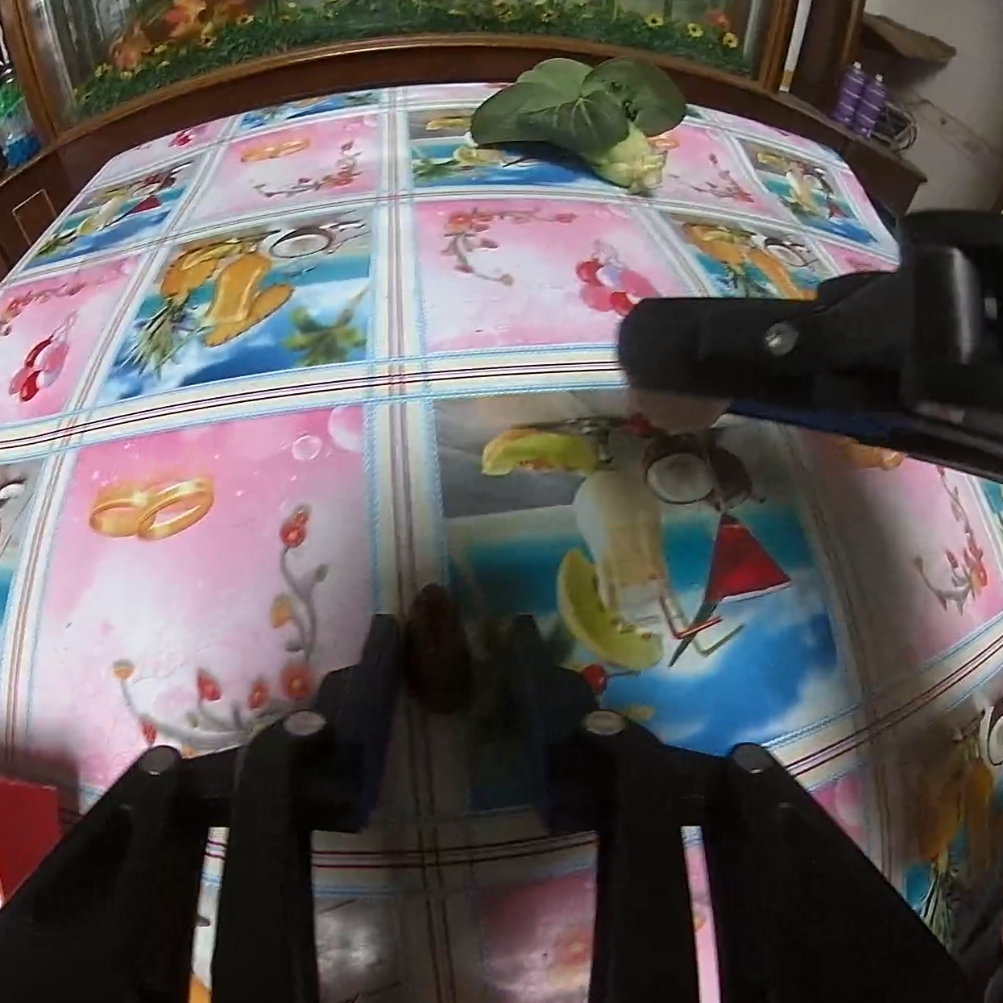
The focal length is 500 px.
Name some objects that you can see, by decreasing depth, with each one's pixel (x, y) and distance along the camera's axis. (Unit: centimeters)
- green leafy vegetable: [605, 115]; 22.3 cm
- brown nut piece: [437, 659]; 12.0 cm
- brown nut piece: [672, 413]; 10.1 cm

